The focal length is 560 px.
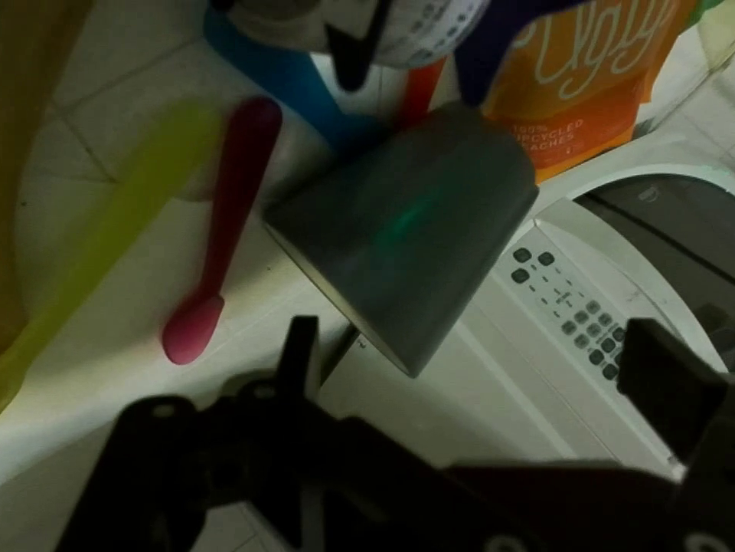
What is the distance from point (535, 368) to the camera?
370mm

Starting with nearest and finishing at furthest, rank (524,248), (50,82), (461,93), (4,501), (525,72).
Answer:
(50,82) → (461,93) → (525,72) → (4,501) → (524,248)

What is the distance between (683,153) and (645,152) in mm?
63

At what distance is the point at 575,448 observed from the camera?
371 millimetres

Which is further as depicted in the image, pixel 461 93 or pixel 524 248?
pixel 524 248

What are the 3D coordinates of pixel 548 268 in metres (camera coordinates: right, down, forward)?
(0.127, -0.005, 0.397)

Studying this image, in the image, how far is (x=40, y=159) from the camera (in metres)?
0.148

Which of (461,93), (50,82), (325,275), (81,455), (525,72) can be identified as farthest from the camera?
(81,455)

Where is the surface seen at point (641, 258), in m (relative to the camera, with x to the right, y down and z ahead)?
(0.198, -0.012, 0.408)

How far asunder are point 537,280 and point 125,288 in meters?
0.270

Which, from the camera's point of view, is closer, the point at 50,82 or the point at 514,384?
the point at 50,82

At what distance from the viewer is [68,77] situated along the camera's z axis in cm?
13.6

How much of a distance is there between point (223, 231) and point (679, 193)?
0.529m

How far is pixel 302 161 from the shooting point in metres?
0.233

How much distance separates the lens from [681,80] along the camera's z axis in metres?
0.619

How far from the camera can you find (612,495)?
8.9 centimetres

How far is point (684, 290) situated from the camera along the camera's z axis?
1.611ft

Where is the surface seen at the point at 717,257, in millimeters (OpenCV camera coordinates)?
(343, -18, 556)

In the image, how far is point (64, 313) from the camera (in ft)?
0.583

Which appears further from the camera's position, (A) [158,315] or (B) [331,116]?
(A) [158,315]

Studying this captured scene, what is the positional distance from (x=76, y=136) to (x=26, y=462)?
0.204 meters

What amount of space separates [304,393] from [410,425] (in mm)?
374

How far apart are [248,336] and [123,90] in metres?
0.225
